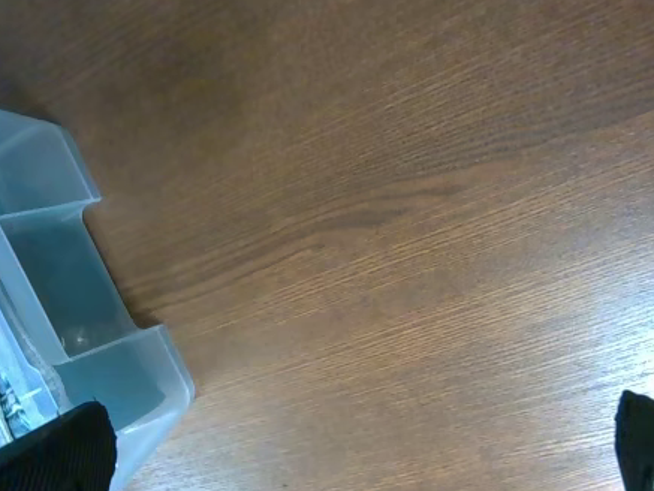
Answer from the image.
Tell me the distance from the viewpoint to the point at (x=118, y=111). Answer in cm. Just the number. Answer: 35.7
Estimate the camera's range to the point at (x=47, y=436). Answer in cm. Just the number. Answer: 7.7
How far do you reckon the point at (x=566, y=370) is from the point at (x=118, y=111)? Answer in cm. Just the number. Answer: 35.8
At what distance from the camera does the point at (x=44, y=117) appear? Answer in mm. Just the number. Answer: 372
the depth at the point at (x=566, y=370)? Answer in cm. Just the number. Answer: 30.8
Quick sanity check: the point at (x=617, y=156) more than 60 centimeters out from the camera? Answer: No.
